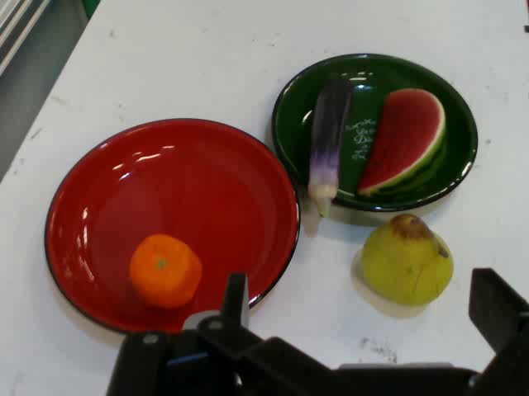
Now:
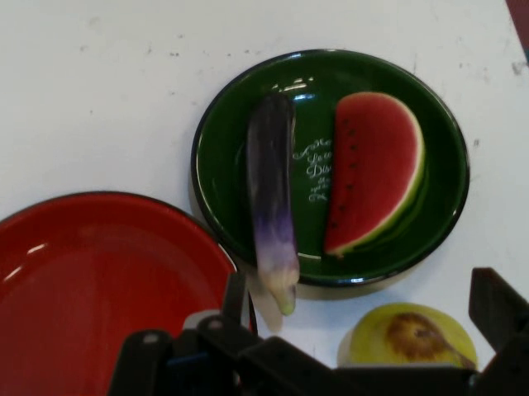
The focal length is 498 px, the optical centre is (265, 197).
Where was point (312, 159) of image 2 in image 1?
[360, 131]
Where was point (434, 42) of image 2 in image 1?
[471, 67]
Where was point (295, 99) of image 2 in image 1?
[356, 87]
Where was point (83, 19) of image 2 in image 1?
[209, 11]
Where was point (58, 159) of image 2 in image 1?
[176, 100]
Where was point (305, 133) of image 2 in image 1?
[358, 113]
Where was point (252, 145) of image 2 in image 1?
[319, 106]
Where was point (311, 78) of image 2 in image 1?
[371, 73]
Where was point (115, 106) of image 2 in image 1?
[222, 73]
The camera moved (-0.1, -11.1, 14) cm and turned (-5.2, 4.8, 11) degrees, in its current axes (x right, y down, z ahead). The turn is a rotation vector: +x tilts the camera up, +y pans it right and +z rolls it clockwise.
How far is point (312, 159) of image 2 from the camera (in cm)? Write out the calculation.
Match in image 1: (360, 131)
Lens distortion: small
With the camera's turn undone = (360, 131) rotated by (5.2, -4.8, -11) degrees = (300, 72)
Parallax in y = 72 − 159 = -87 px
Pixels from centre = 72 − 197 = -125 px
Depth = (focal length × move down − pixels from centre × move ahead) / parallax = (498 × (-11.1) − (-125) × 14) / (-87) = (-5527.8 − (-1750)) / (-87) = -3777.8 / (-87) = 43.4 cm
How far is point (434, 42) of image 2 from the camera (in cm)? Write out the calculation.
Match in image 1: (471, 67)
Lens distortion: small
With the camera's turn undone = (471, 67) rotated by (5.2, -4.8, -11) degrees = (397, -11)
Parallax in y = -11 − 42 = -53 px
Pixels from centre = -11 − 197 = -208 px
Depth = (focal length × move down − pixels from centre × move ahead) / parallax = (498 × (-11.1) − (-208) × 14) / (-53) = (-5527.8 − (-2912)) / (-53) = -2615.8 / (-53) = 49.4 cm
